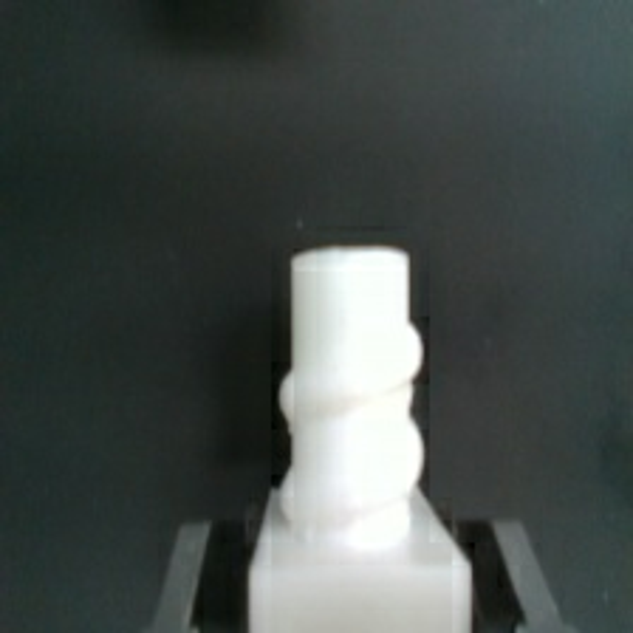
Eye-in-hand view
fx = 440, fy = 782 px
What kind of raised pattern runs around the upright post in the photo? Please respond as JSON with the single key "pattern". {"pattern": "spiral ridge"}
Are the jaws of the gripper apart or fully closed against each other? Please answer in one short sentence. The gripper is open, with its jaws apart.
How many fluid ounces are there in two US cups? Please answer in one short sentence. Two US cups contain 16 US fluid ounces.
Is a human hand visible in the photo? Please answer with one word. No
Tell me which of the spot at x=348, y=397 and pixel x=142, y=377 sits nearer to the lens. The spot at x=348, y=397
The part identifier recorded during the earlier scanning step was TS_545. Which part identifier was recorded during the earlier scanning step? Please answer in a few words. Part identifier TS_545
